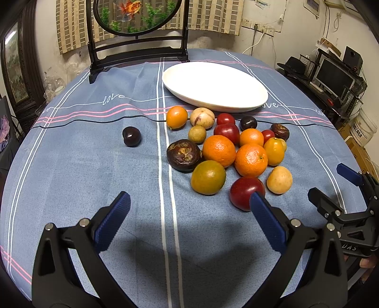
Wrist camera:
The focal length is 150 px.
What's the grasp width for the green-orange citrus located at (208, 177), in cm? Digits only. 4
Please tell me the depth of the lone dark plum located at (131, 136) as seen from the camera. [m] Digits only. 0.20
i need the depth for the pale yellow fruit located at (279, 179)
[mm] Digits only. 156
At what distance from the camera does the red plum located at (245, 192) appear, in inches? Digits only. 5
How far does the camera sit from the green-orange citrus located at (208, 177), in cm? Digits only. 15
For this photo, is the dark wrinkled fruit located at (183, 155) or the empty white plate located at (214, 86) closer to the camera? dark wrinkled fruit
